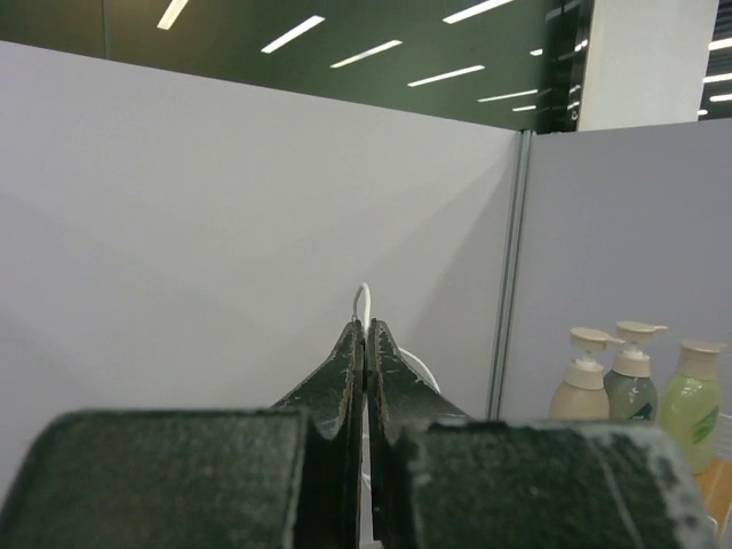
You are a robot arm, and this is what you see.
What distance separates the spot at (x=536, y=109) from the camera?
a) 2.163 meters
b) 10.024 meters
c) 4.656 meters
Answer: a
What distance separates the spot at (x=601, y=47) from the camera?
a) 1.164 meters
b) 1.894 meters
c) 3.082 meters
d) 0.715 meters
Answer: b
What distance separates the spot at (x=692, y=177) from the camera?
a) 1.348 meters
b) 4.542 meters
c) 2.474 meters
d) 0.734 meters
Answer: d
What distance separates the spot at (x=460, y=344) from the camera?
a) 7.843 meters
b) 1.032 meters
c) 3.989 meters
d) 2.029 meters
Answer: b
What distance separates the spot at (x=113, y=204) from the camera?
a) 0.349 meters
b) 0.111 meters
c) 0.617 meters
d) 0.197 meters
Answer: c
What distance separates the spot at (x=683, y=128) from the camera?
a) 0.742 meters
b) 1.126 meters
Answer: a
